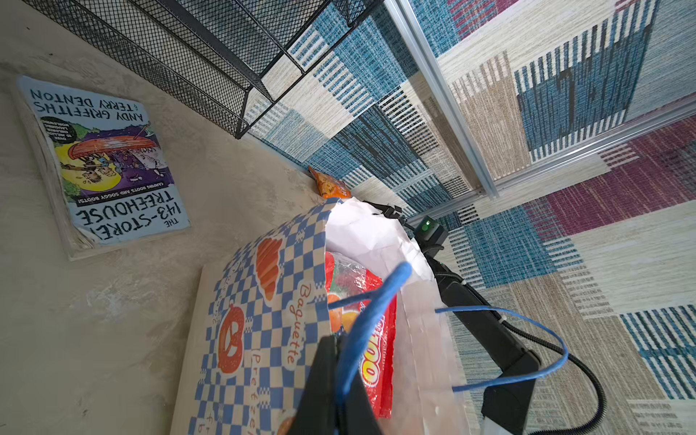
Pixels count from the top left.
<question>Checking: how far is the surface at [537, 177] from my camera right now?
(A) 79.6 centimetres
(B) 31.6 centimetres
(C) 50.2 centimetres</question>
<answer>(A)</answer>
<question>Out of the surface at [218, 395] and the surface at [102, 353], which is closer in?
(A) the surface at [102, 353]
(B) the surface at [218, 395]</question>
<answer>(B)</answer>
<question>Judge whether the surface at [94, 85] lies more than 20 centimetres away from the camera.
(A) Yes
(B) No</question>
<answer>(A)</answer>
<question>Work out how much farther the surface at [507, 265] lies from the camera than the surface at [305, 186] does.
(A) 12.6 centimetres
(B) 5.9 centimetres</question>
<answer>(A)</answer>
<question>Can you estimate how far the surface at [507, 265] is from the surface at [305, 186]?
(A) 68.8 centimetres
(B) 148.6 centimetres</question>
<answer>(A)</answer>
